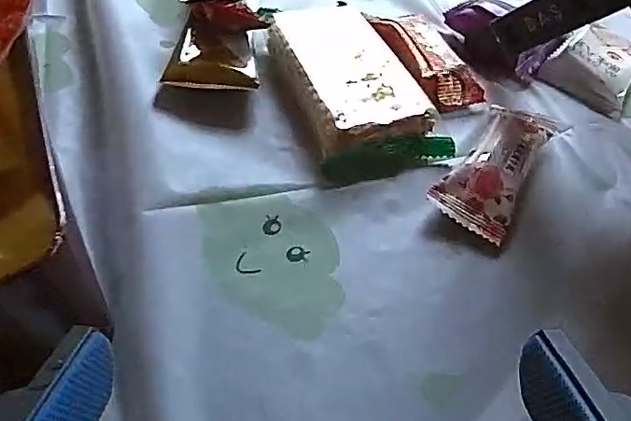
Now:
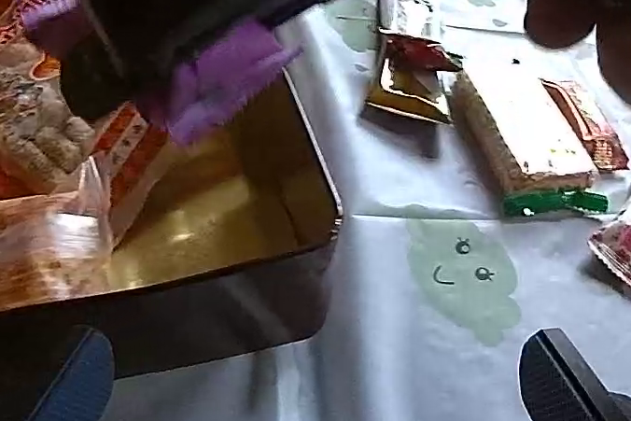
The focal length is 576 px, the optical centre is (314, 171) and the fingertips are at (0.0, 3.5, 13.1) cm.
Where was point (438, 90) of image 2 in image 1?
[247, 52]
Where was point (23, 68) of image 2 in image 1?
out of view
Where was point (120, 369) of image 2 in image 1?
out of view
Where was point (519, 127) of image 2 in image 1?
[333, 76]
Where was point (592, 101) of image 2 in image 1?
[436, 32]
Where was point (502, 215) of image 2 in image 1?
[322, 180]
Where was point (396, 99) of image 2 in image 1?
[195, 71]
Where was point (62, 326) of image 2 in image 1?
out of view
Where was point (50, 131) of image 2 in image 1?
out of view
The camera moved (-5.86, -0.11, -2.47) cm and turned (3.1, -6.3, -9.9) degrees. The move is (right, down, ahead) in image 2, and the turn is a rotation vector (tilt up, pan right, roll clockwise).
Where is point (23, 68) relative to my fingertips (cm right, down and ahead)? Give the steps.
Match in image 1: out of view, so can't triangulate
Depth ≈ 25.2 cm
Right of the camera ≈ -14.2 cm
Down from the camera ≈ -5.0 cm
Offset = (right, down, depth) - fingertips = (-14.2, -5.0, 25.2) - (0.0, 3.5, 13.1) = (-14.2, -8.5, 12.1) cm
Is that point where the fingertips would close? no
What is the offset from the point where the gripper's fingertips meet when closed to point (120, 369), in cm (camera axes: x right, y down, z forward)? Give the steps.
Match in image 1: out of view, so can't triangulate
Depth ≈ 17.2 cm
Right of the camera ≈ -6.3 cm
Down from the camera ≈ 6.4 cm
Offset = (right, down, depth) - fingertips = (-6.3, 6.4, 17.2) - (0.0, 3.5, 13.1) = (-6.3, 2.9, 4.1) cm
Is that point where the fingertips would close? no
